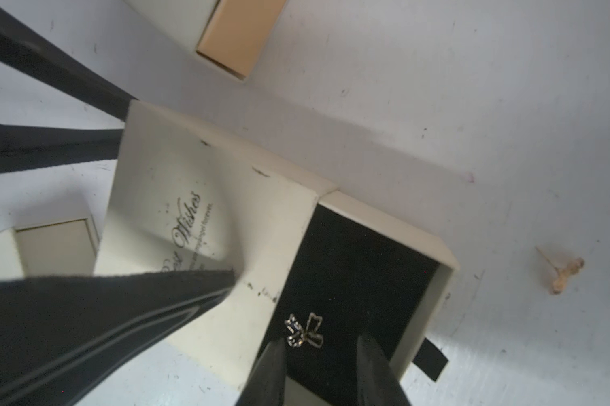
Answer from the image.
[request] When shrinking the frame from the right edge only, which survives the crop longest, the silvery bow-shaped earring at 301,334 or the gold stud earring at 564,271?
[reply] the silvery bow-shaped earring
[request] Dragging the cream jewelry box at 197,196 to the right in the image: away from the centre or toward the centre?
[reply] toward the centre
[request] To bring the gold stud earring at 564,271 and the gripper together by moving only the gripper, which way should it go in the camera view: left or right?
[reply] right
